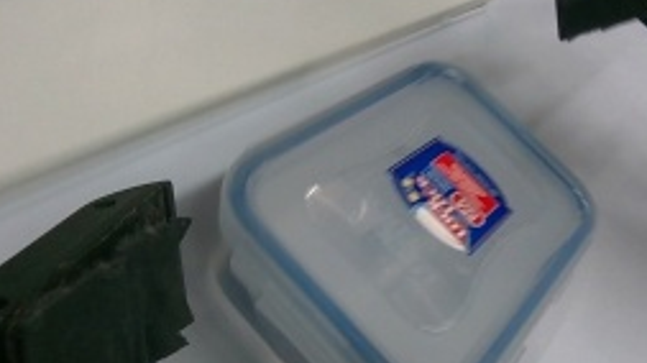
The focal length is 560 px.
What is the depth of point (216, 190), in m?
0.204
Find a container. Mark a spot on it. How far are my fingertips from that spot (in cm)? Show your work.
Where the fingertips would meet: pixel (443, 223), depth ≈ 11.4 cm
Container: pixel (405, 251), depth ≈ 16.0 cm
Ahead = object depth − fingertip depth = 16.0 − 11.4 = 4.6 cm
Right of the fingertips ≈ -0.7 cm
Down from the fingertips ≈ 1.1 cm
Straight-line distance = √(ahead² + right² + down²) = √(4.6² + (-0.7)² + 1.1²) = 4.8 cm
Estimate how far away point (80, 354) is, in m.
0.065
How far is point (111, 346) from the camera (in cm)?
7.1
